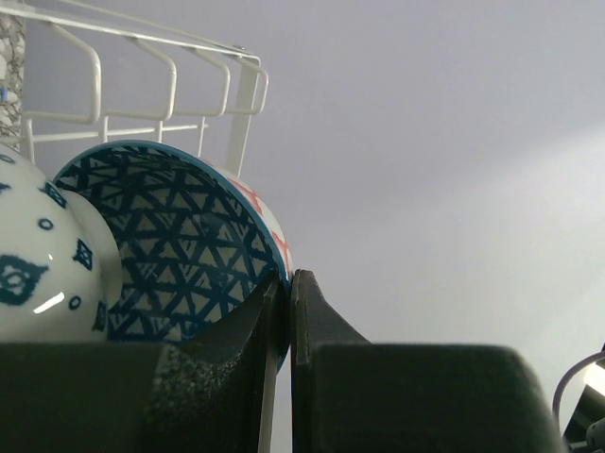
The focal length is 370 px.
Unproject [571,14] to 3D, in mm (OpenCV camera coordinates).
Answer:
(375, -307, 519)

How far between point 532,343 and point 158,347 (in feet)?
2.504

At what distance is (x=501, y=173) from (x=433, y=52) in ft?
0.678

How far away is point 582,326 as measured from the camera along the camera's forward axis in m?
0.663

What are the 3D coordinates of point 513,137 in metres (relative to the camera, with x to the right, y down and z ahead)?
(0.309, -0.140, 0.546)

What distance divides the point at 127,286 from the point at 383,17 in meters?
0.458

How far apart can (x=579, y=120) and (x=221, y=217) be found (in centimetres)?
62.1

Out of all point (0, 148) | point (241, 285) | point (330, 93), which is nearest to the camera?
point (0, 148)

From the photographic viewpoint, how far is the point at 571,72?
1.770ft

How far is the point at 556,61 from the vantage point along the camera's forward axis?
1.743 feet

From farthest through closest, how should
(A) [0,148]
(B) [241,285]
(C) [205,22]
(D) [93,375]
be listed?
(C) [205,22] → (B) [241,285] → (A) [0,148] → (D) [93,375]

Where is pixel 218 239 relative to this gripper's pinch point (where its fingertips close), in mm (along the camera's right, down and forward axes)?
(-35, -15, 32)

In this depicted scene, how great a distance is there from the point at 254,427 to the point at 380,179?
0.484 meters

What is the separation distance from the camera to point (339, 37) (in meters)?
0.467

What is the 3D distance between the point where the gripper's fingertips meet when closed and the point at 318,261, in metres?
0.385

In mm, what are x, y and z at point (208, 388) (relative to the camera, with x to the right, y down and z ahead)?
(-11, 18, 43)

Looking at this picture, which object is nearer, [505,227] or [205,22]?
[205,22]

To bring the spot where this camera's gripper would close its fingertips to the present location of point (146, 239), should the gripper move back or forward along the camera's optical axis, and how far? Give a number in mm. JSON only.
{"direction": "forward", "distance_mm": 33}

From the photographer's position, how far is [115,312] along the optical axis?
179 millimetres

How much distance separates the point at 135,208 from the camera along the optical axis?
0.174 meters

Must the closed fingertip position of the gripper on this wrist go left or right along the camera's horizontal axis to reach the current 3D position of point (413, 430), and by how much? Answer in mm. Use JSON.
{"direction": "right", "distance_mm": 16}

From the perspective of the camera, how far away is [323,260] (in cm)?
53.4

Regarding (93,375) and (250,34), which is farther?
(250,34)

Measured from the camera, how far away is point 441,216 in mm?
555

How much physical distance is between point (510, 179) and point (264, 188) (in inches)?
14.81

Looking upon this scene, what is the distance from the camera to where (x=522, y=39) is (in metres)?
0.514
